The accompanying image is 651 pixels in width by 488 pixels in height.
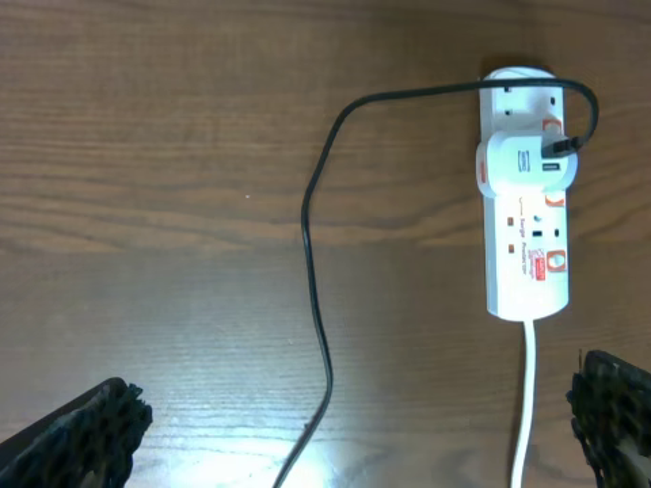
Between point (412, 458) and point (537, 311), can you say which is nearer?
point (537, 311)

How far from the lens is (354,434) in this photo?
0.38 metres

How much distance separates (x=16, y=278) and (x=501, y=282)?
1.306ft

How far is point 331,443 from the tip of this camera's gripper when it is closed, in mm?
317

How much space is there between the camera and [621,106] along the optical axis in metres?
0.38

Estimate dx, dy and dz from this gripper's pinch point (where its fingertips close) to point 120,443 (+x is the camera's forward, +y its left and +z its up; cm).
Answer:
(-0.1, 4.6, -0.8)

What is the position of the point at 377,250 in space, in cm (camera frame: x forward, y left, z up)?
(37.7, -4.5, -0.5)

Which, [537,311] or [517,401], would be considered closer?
[537,311]

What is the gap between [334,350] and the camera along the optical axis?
37.8 cm

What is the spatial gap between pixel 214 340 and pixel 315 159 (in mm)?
175

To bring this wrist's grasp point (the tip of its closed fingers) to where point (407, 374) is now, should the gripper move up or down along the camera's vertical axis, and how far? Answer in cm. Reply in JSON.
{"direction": "down", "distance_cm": 7.9}

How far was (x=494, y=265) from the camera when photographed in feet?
1.19

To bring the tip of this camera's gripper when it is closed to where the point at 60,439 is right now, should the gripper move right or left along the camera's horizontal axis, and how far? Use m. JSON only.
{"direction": "left", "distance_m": 0.048}

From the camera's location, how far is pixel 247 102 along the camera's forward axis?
1.215ft

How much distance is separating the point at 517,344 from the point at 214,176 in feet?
0.98

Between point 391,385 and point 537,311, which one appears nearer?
point 537,311

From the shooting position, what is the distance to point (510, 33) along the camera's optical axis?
376mm

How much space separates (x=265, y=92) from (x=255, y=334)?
204 millimetres

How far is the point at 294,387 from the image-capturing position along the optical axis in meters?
0.38

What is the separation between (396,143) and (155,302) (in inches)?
9.62

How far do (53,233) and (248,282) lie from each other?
0.17 meters

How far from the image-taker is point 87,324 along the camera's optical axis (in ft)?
1.22

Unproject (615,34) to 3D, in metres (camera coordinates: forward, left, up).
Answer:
(0.379, -0.259, 0.187)

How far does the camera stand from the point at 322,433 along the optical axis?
0.38 m

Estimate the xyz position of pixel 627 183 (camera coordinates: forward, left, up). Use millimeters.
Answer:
(382, -271, 54)
